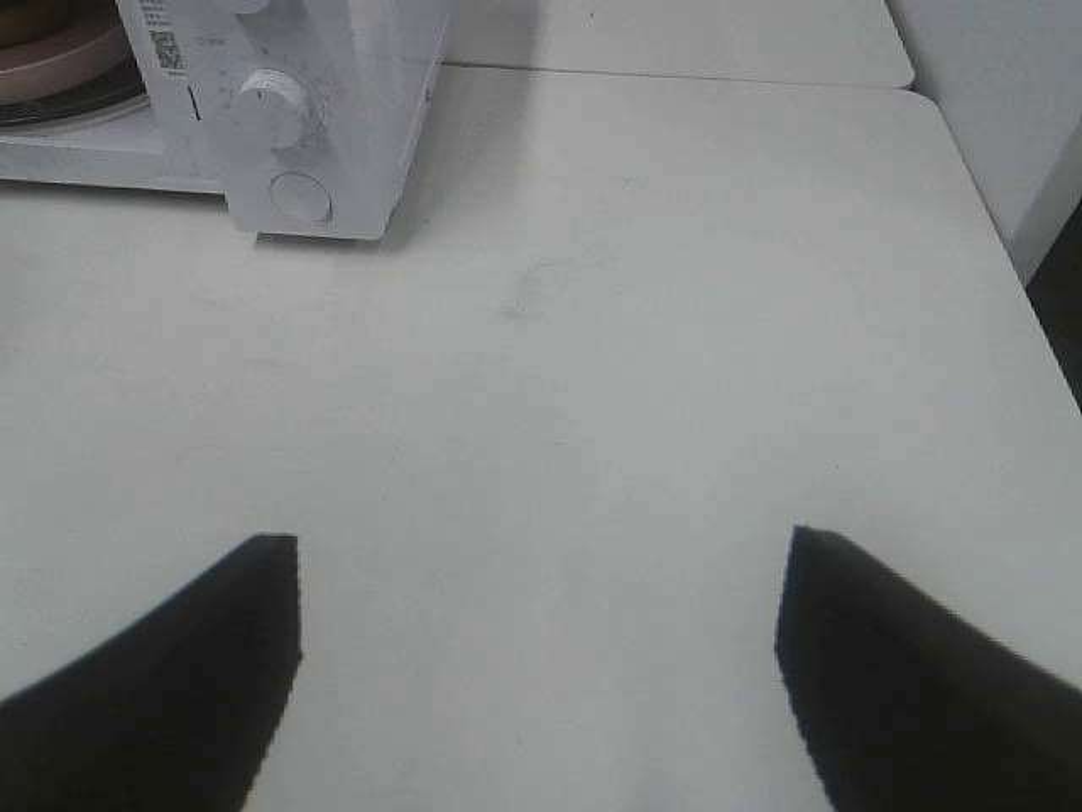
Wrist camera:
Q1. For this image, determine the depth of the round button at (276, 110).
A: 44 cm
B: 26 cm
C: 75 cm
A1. A: 44 cm

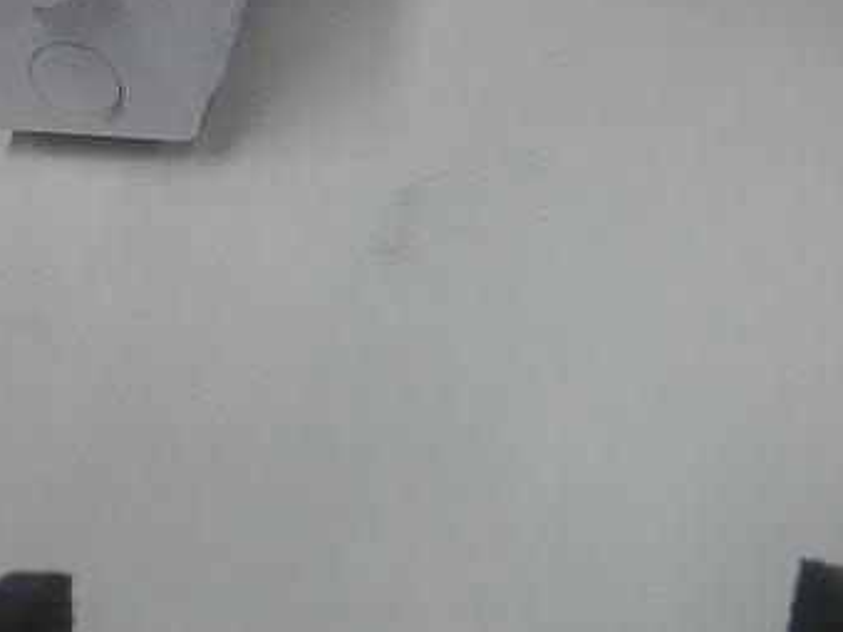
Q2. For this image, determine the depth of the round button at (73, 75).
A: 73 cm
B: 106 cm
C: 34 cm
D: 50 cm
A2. D: 50 cm

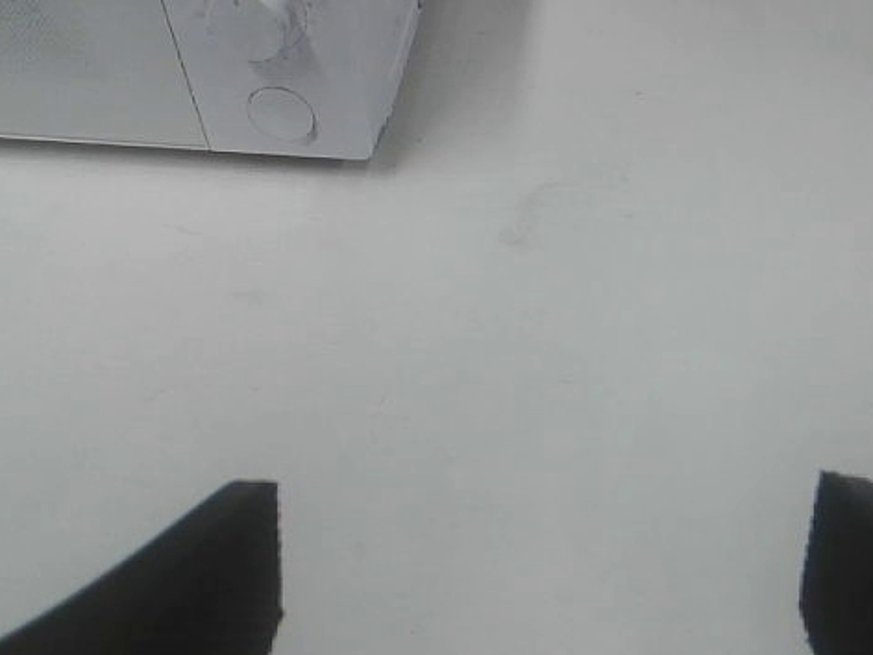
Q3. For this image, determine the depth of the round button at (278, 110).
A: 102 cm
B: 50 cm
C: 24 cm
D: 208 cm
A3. B: 50 cm

